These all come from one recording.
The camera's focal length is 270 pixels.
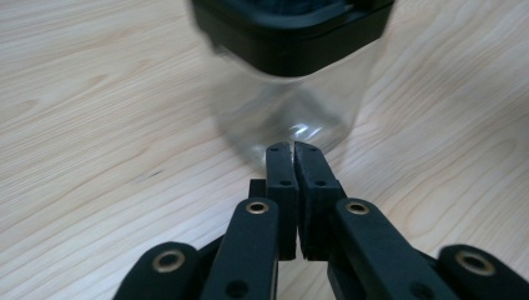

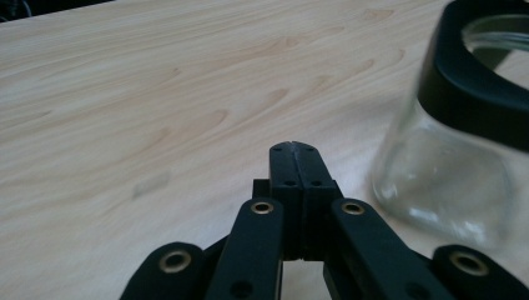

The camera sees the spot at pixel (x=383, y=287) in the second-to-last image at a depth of 4.8 cm.
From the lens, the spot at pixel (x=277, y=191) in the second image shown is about 8.1 cm away.
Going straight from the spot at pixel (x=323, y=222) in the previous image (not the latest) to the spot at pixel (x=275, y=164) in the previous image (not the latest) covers 2.7 cm.
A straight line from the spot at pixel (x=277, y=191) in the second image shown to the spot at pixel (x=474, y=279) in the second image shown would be 4.8 cm long.
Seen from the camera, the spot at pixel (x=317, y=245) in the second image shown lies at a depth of 8.3 cm.
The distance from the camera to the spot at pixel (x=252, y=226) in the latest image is 6.5 cm.
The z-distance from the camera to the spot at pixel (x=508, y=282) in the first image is 5.0 cm.
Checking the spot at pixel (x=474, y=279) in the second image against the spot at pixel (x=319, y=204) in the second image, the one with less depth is the spot at pixel (x=474, y=279) in the second image.
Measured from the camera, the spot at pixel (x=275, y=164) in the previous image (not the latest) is 9.6 cm away.
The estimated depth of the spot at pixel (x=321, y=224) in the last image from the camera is 8.2 cm.
